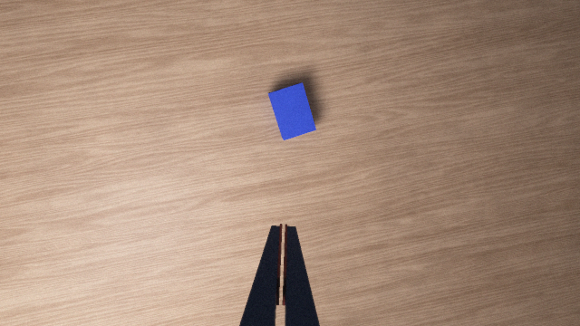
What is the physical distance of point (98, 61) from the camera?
317mm

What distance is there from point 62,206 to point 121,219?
0.059 m

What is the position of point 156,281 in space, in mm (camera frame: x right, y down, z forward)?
(-152, 135, 375)

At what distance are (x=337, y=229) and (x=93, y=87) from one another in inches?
11.73

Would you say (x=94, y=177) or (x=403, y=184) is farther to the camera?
(x=403, y=184)

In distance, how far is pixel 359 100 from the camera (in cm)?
35.5

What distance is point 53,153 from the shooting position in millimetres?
331

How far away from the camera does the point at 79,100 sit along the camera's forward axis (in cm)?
32.3

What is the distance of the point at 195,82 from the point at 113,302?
266mm

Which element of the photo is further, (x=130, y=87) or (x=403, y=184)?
(x=403, y=184)

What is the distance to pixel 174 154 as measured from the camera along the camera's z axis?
34.5 centimetres

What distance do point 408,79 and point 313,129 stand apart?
0.121 metres

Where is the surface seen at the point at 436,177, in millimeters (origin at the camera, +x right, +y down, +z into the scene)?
(172, 18, 386)

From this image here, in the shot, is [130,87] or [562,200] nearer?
[130,87]

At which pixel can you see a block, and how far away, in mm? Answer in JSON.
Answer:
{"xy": [292, 110], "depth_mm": 328}

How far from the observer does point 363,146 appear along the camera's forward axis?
1.205 ft

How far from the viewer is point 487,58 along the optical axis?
36.1 centimetres

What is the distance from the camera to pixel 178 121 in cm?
33.9
